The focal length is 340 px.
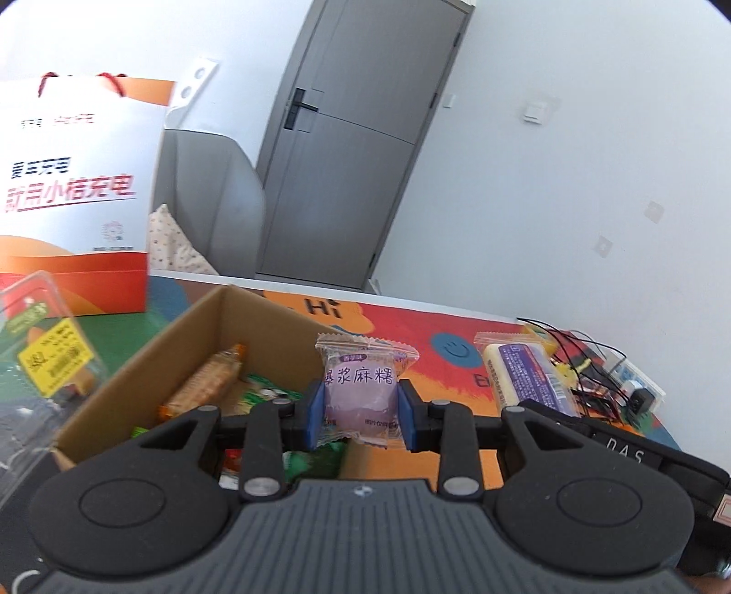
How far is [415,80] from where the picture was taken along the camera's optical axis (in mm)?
1620

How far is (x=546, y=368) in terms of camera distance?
21.5 centimetres

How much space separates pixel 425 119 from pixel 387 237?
0.79 m

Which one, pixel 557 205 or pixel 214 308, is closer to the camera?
pixel 214 308

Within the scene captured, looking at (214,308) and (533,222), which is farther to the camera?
(533,222)

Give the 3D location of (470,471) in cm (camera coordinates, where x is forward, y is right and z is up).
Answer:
(6.5, 2.4, -3.6)

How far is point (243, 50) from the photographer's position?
1.28 meters

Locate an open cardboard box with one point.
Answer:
[192,338]

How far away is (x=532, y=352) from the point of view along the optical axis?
233 mm

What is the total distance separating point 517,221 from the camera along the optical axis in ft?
3.77

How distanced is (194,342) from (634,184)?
1088 millimetres

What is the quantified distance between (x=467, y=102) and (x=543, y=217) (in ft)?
2.85

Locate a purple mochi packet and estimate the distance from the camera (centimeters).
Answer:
(361, 393), 13.1 centimeters

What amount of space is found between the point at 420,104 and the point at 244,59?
40.10 inches

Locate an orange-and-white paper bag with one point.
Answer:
(78,183)

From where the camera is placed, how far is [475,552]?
0.136 feet

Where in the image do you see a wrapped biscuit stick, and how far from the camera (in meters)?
[206,384], 0.243 meters

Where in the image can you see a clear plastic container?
(41, 357)

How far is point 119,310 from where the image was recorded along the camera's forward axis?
0.33 m

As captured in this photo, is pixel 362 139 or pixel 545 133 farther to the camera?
pixel 362 139

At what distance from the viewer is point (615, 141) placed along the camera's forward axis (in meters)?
0.74

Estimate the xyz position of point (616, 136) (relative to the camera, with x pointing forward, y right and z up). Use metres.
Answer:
(0.736, 0.791, 0.530)
